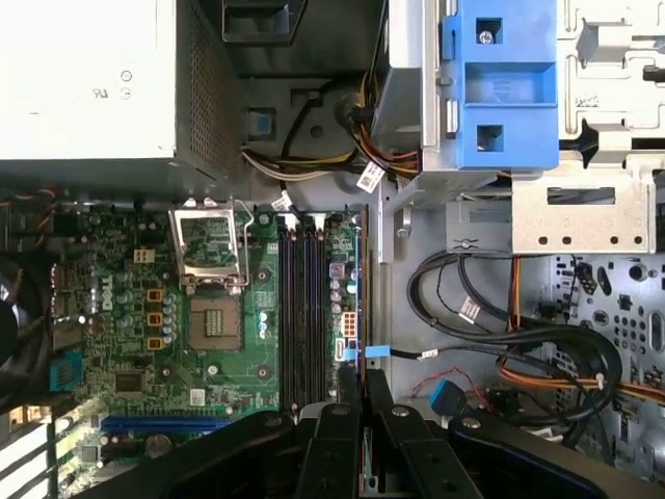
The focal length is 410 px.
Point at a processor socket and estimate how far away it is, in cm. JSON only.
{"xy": [210, 313], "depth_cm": 31.6}
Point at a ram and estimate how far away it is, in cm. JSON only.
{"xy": [363, 301], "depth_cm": 31.3}
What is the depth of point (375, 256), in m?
0.33
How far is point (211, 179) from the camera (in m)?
0.23
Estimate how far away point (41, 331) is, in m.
0.26
